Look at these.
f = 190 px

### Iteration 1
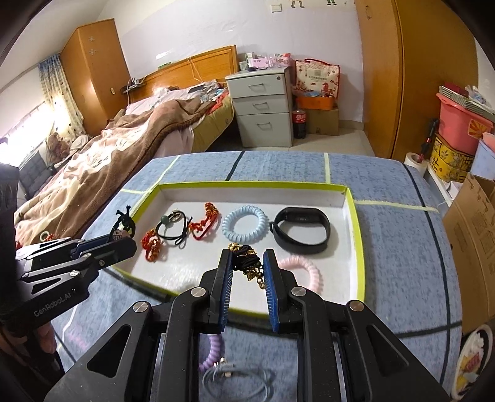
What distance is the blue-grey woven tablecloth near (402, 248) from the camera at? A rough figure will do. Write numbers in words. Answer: sixteen centimetres
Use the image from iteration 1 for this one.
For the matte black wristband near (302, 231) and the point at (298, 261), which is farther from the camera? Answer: the matte black wristband near (302, 231)

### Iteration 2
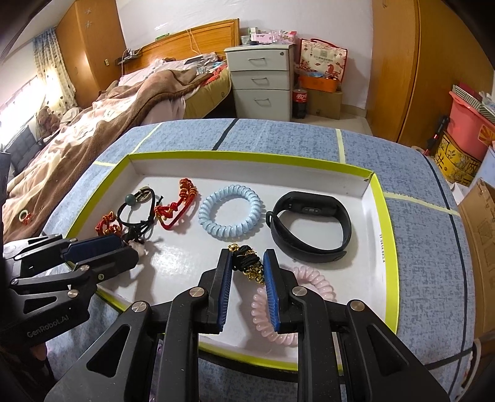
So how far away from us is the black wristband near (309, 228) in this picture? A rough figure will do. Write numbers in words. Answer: fifteen centimetres
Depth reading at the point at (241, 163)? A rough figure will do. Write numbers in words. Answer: seventeen centimetres
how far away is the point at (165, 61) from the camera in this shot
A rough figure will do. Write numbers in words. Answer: one hundred twenty-four centimetres

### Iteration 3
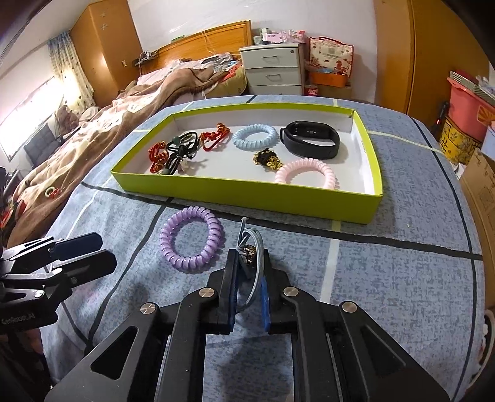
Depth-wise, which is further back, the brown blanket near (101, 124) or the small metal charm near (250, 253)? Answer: the brown blanket
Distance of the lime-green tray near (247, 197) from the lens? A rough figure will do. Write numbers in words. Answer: fourteen centimetres
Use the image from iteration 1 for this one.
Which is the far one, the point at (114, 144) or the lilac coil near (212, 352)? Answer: the point at (114, 144)
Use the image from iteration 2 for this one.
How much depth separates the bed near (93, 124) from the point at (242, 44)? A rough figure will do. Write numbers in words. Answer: thirty-six centimetres
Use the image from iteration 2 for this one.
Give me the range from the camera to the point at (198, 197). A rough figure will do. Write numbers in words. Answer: eighteen centimetres
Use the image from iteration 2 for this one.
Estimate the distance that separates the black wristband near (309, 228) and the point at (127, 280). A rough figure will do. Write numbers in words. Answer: sixteen centimetres
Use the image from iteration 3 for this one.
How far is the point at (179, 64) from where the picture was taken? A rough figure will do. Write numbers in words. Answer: one hundred thirty-four centimetres
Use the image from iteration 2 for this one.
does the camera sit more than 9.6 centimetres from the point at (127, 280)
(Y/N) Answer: Y
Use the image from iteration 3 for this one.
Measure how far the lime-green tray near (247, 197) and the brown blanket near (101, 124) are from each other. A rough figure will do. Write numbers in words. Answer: one hundred thirty centimetres
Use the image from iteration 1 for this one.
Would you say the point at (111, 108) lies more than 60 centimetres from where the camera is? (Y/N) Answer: Y
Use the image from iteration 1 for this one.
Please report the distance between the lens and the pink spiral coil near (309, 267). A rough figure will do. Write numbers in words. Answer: seventeen centimetres
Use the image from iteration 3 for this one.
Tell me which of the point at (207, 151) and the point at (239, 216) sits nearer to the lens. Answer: the point at (239, 216)
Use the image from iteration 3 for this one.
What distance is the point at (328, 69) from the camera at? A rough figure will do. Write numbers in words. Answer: one hundred seven centimetres
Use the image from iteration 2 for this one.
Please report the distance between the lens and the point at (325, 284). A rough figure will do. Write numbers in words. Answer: eleven centimetres
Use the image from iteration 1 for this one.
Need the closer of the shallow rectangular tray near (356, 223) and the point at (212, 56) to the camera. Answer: the shallow rectangular tray near (356, 223)
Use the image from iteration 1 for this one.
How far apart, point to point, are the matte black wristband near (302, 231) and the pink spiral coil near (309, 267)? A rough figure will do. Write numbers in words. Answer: five centimetres
